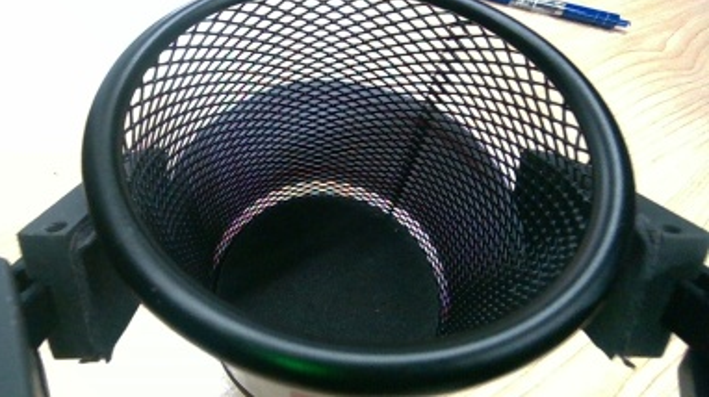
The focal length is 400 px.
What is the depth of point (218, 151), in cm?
11.5
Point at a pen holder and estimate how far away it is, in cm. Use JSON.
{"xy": [357, 177], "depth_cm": 14.5}
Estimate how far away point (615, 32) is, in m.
0.333
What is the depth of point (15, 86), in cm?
25.4
